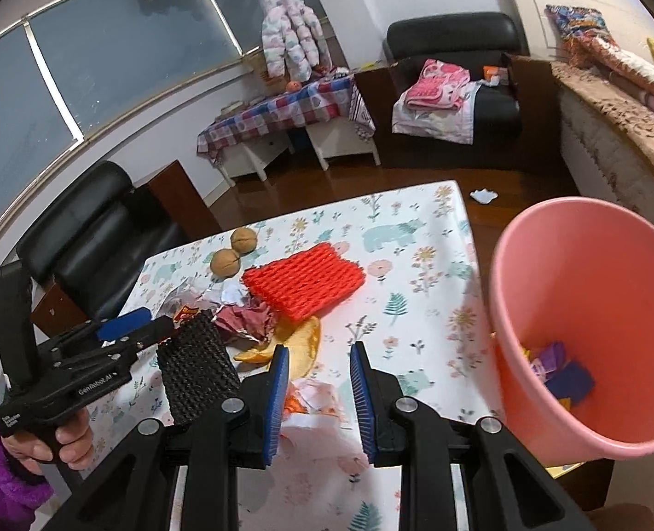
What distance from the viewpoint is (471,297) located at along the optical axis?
196 mm

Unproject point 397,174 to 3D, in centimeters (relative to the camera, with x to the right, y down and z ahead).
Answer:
(36.2, -46.4, 136.9)

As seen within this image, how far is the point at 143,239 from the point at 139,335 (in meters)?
1.154

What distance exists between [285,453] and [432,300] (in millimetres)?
162

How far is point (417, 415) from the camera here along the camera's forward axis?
2.83 inches

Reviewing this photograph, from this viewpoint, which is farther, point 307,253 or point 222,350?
point 307,253

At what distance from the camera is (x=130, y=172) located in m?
1.443

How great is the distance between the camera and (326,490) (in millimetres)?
137

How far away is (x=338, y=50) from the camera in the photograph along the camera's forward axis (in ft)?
5.092

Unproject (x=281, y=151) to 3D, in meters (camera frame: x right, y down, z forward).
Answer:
(-0.350, -0.894, 2.081)

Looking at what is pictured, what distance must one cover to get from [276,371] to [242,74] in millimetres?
2696

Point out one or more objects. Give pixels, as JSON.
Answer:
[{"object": "pink bin", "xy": [593, 344]}]

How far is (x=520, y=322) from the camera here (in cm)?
27.3

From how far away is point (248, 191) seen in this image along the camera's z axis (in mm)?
1964

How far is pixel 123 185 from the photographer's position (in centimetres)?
124.5

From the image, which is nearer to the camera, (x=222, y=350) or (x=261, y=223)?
(x=222, y=350)

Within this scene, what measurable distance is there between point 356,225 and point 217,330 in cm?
18.9

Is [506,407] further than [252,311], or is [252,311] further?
[252,311]
